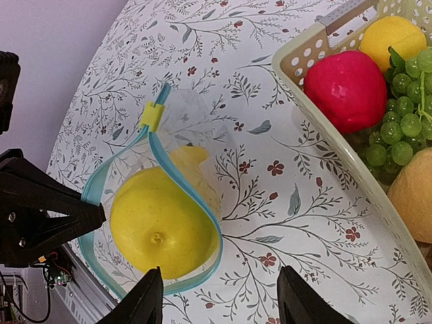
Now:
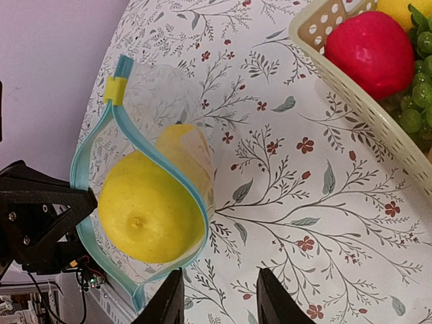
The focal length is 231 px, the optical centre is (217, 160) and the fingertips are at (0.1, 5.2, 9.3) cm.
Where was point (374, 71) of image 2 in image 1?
[347, 108]
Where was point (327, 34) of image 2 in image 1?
[308, 66]
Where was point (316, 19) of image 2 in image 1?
[300, 53]
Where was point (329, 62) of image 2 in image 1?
[305, 96]
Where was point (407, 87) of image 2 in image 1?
[376, 124]
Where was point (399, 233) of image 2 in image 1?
[357, 257]
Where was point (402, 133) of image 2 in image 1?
[365, 169]
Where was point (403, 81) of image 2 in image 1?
[373, 118]
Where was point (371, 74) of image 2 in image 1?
[343, 110]
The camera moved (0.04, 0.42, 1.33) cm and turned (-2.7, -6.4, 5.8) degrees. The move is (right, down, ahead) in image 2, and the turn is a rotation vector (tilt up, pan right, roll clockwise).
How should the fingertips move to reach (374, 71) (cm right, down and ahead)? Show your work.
Same point in image 1: (347, 108)
Lens distortion: too large to triangulate
Depth by eye ~ 12.6 cm
Right of the camera ~ 11.0 cm
Down from the camera ~ -6.2 cm
Offset = (right, down, depth) - fingertips = (11.0, -6.2, 12.6) - (0.1, 5.2, 9.3) = (10.9, -11.4, 3.3) cm
Would the fingertips close on that exact spot? no
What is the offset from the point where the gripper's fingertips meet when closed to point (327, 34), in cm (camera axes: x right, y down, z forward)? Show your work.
Same point in image 1: (308, 66)
Lens distortion: too large to triangulate
Depth by eye ~ 16.3 cm
Right of the camera ~ 9.5 cm
Down from the camera ~ -10.9 cm
Offset = (right, down, depth) - fingertips = (9.5, -10.9, 16.3) - (0.1, 5.2, 9.3) = (9.4, -16.1, 7.0) cm
Would the fingertips close on that exact spot? no
